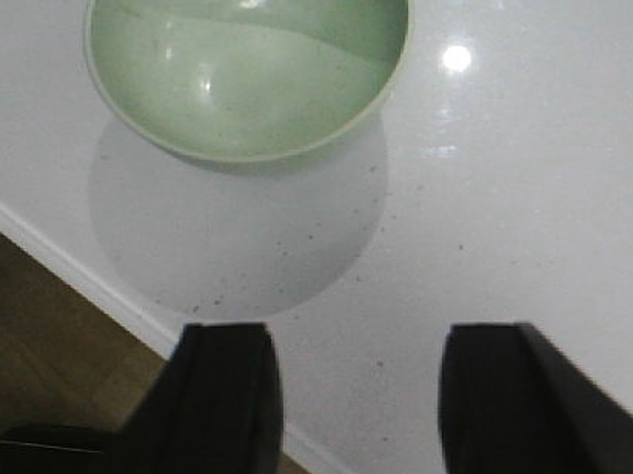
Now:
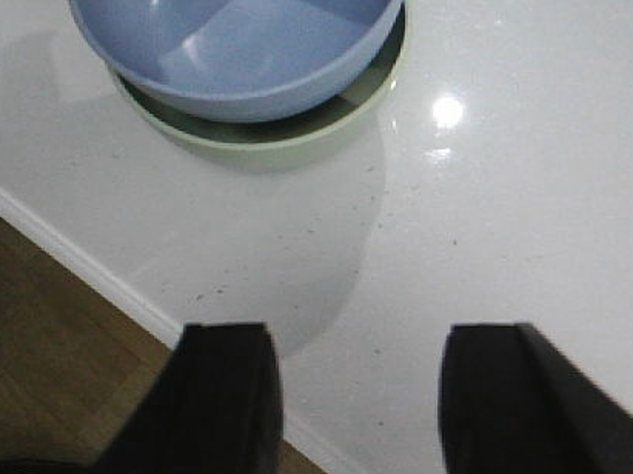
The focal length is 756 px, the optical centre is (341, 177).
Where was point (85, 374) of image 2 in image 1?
[96, 341]
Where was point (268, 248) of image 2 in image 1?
[267, 255]
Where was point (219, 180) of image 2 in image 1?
[215, 183]
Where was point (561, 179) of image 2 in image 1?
[572, 177]
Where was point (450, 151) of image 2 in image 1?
[455, 148]
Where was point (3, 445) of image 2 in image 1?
[18, 411]
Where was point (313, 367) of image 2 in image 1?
[314, 380]
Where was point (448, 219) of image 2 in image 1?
[454, 221]
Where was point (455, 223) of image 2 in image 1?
[460, 226]
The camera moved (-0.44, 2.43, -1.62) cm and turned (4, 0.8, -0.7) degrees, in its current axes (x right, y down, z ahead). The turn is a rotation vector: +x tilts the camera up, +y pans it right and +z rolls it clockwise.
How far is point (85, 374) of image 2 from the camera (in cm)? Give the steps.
Match in image 1: (96, 341)
Lens distortion: small
Without the rotation = (96, 341) rotated by (-4, -0.8, 0.7) degrees = (77, 395)
Parallax in y = 395 - 374 = 21 px
Pixels from centre = 395 - 177 = 218 px
Depth = (focal length * move down - pixels from centre * move ahead) / parallax = (756 * 2.43 - 218 * (-1.62)) / 21 = (1837.08 - (-353.16)) / 21 = 2190.24 / 21 = 104.3 cm
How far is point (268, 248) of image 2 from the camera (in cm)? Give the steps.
Match in image 1: (267, 255)
Lens distortion: small
Without the rotation = (267, 255) rotated by (-4, -0.8, 0.7) degrees = (254, 308)
Parallax in y = 308 - 248 = 60 px
Pixels from centre = 308 - 177 = 131 px
Depth = (focal length * move down - pixels from centre * move ahead) / parallax = (756 * 2.43 - 131 * (-1.62)) / 60 = (1837.08 - (-212.22)) / 60 = 2049.3 / 60 = 34.2 cm
